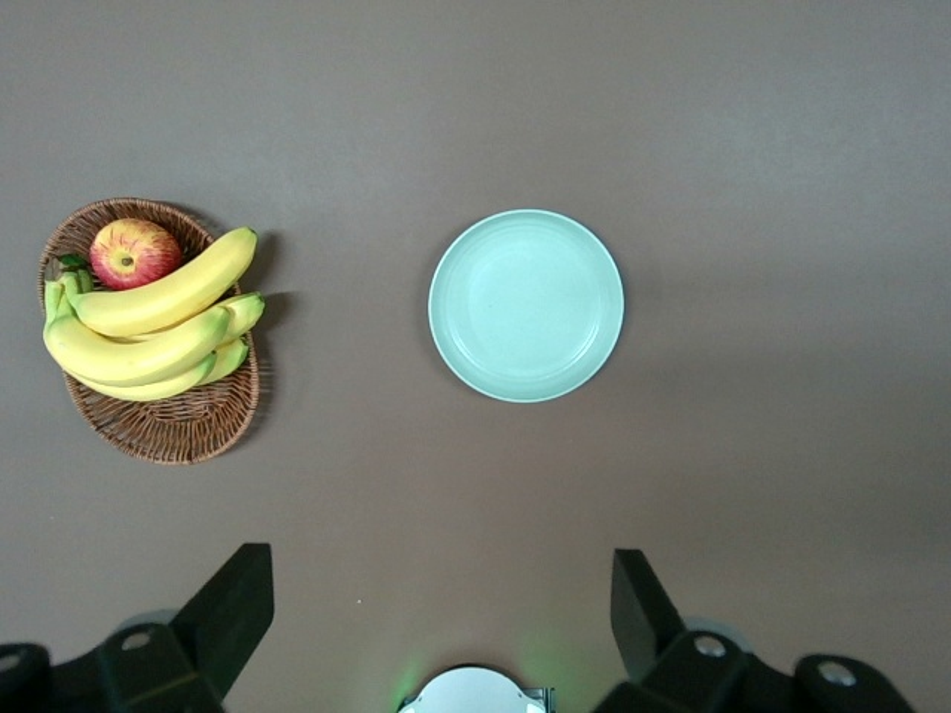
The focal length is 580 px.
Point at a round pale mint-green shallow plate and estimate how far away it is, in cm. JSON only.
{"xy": [526, 293], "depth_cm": 60.6}
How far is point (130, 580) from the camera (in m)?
0.695
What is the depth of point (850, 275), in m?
0.604
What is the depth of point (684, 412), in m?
0.641
